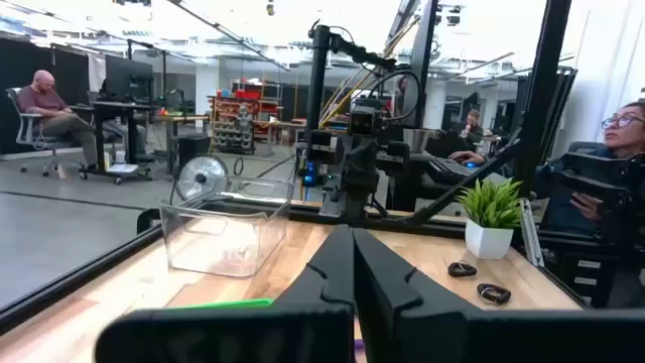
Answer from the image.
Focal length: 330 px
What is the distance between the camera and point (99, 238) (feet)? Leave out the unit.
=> 9.3
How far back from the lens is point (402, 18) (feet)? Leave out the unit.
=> 13.5
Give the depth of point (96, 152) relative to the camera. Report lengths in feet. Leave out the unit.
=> 14.5
